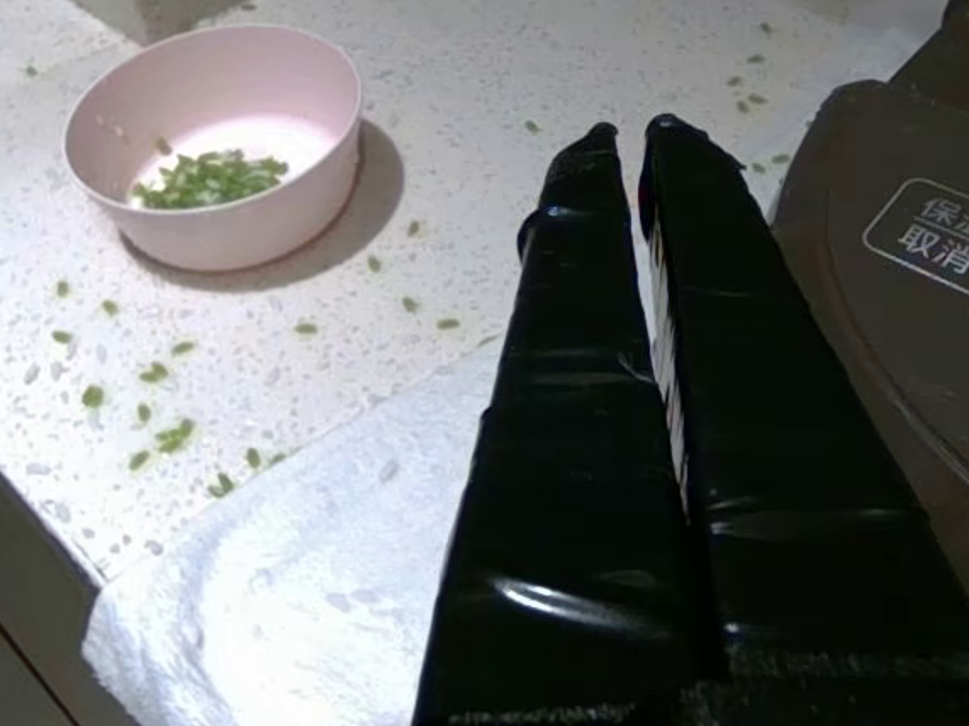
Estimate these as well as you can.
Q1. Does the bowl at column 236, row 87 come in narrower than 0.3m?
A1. yes

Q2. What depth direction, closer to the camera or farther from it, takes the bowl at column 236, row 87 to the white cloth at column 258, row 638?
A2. closer

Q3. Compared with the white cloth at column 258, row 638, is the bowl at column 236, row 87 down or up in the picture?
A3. up

